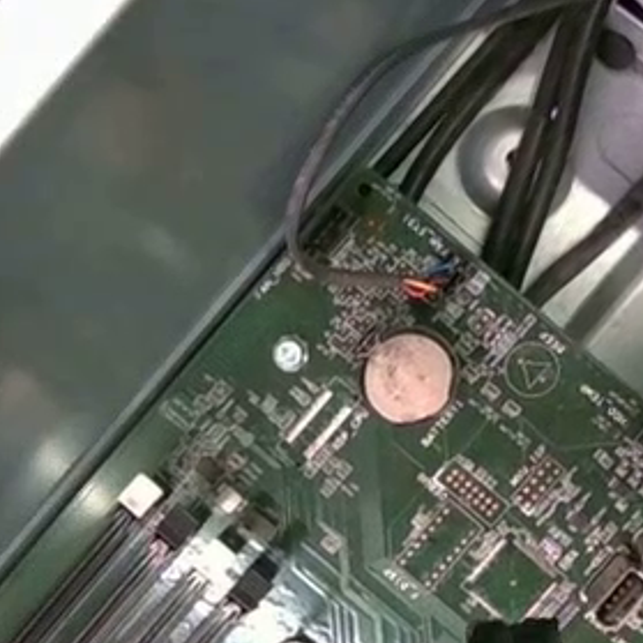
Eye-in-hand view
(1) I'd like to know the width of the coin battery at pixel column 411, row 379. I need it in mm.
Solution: 19 mm.
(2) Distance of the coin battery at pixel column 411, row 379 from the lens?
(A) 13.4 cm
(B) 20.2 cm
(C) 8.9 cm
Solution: (B) 20.2 cm
